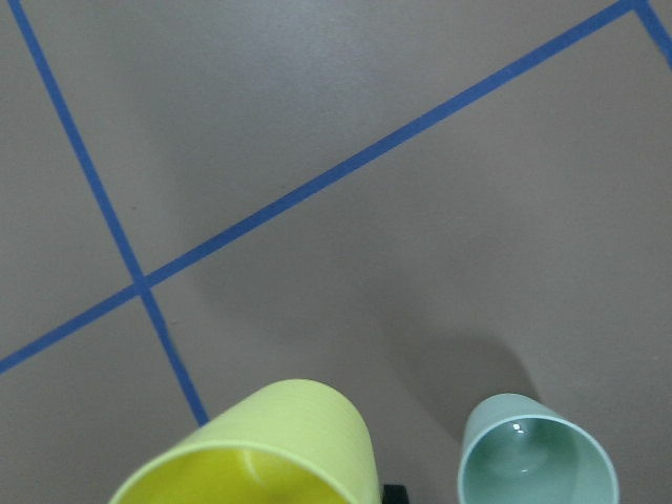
Depth to the spot at <39, 206>, please.

Maybe 39.3 cm.

Camera distance of the spot at <246, 99>?

Close to 36.5 cm.

Which is further off, the spot at <530, 274> or the spot at <119, 54>?

That's the spot at <119, 54>.

The spot at <246, 99> is how far from the spot at <394, 279>?

Roughly 17.5 cm.

